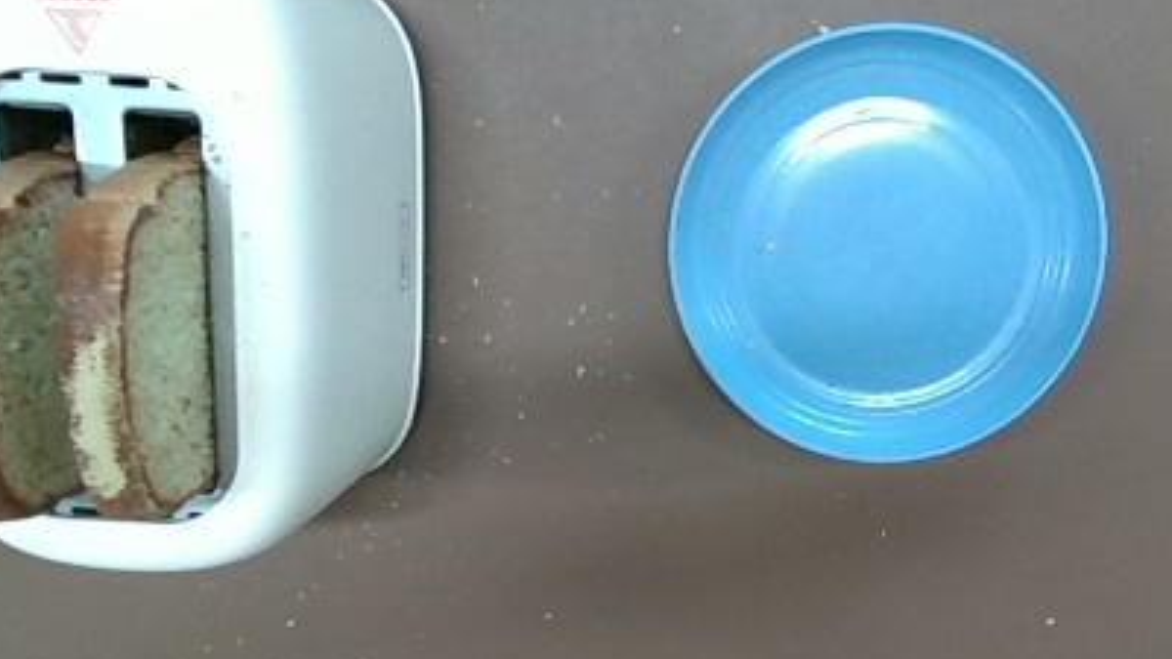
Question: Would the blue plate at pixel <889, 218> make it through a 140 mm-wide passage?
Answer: no

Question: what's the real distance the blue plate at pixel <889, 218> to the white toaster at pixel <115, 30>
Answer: 319 mm

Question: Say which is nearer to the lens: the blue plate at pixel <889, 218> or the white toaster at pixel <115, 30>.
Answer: the white toaster

